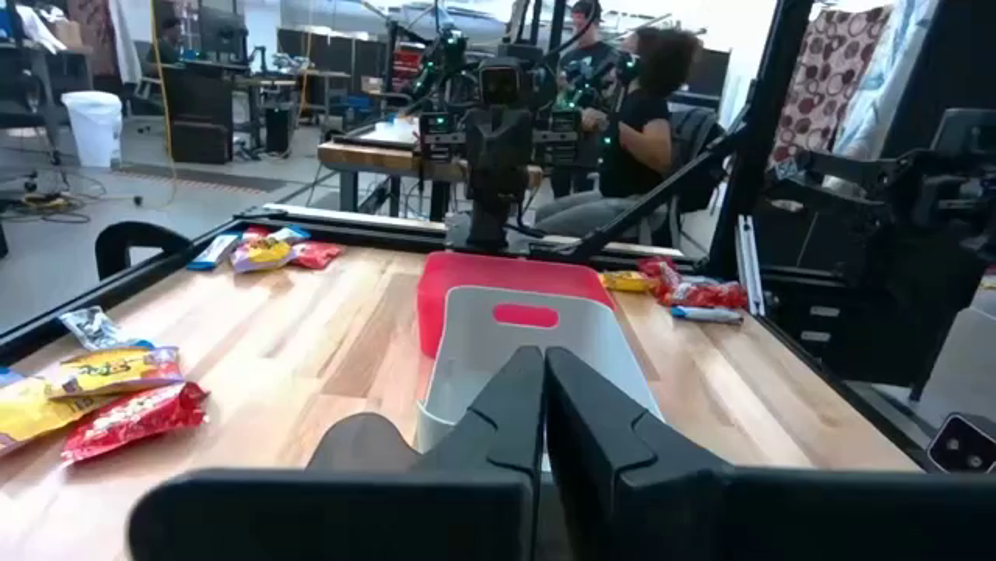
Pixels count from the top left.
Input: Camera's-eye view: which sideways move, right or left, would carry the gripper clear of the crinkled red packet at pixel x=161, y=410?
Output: right
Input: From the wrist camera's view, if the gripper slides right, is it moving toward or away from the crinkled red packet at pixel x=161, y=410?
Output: away from
